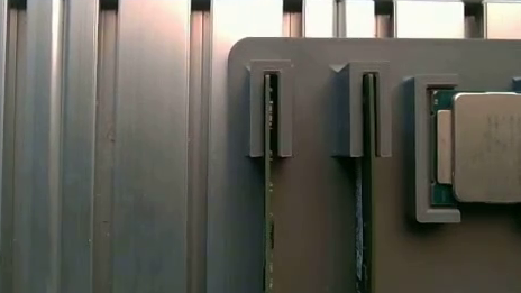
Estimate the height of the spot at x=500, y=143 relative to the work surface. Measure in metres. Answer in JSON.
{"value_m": 0.023}
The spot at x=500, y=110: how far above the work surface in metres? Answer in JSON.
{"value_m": 0.023}
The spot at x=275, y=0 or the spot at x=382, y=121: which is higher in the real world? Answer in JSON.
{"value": "spot at x=382, y=121"}
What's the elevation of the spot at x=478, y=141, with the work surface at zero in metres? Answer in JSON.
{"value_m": 0.023}
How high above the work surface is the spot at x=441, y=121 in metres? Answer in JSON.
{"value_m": 0.021}
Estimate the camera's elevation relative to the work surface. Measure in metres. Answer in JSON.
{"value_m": 0.190}
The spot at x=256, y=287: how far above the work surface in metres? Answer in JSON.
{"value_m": 0.000}
